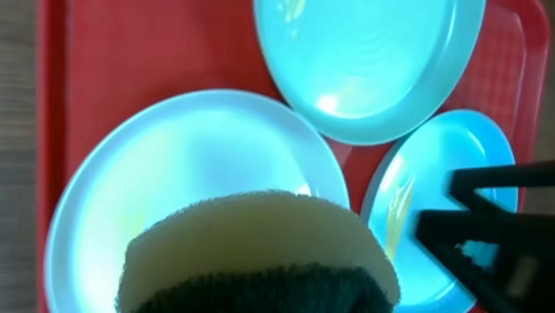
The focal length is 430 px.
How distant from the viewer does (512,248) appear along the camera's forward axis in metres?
0.15

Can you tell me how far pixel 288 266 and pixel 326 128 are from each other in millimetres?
225

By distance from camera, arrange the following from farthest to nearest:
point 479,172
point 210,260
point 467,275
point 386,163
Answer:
point 386,163, point 479,172, point 467,275, point 210,260

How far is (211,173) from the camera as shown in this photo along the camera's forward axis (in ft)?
0.83

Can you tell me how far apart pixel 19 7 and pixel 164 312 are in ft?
0.65

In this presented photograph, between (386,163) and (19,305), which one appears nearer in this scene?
(19,305)

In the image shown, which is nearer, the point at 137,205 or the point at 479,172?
the point at 479,172

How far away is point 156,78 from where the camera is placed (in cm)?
23.4

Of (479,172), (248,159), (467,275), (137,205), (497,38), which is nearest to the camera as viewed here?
(467,275)

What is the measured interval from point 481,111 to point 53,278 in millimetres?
350

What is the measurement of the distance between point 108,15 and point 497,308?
0.22 meters

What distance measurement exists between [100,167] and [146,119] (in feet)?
0.11

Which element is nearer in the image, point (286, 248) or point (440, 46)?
point (286, 248)

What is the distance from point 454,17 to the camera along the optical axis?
31.6 cm

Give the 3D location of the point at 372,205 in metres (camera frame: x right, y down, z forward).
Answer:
(0.069, 0.036, 0.310)

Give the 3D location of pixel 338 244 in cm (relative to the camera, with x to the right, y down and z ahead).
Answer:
(0.9, 1.4, 6.5)

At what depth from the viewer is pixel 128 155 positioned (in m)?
0.22

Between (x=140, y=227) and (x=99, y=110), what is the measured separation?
0.07 metres

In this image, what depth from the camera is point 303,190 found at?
28.6 centimetres

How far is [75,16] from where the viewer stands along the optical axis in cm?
21.1

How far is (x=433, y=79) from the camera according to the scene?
1.039 feet

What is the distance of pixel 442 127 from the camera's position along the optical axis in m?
0.33

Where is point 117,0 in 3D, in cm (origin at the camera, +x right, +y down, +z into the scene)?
(-8.1, -7.8, 22.0)
